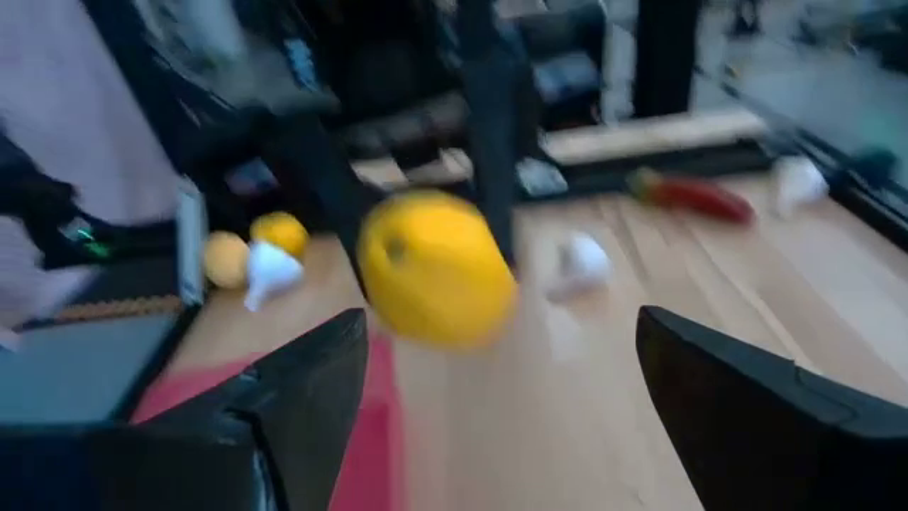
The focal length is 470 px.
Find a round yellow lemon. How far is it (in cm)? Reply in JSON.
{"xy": [440, 284], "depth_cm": 13.3}
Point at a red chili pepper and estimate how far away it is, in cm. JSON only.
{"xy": [688, 193], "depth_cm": 51.6}
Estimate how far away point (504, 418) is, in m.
0.355
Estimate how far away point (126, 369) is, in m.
0.464
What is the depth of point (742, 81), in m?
2.876
